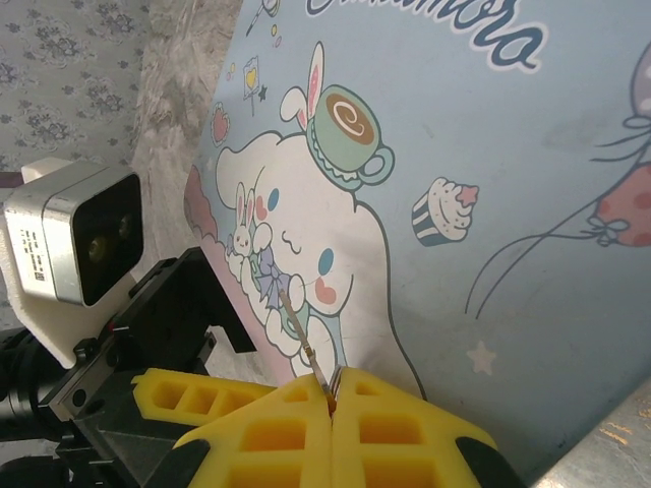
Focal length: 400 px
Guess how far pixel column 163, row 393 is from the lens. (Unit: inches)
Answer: ~5.1 in.
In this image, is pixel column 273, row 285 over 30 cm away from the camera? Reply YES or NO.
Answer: NO.
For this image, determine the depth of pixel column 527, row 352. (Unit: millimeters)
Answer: ~73 mm.
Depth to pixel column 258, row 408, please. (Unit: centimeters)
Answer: ~7.5 cm.
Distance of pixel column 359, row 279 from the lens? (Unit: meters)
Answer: ~0.102 m.
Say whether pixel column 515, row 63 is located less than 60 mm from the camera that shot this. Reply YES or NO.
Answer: NO.
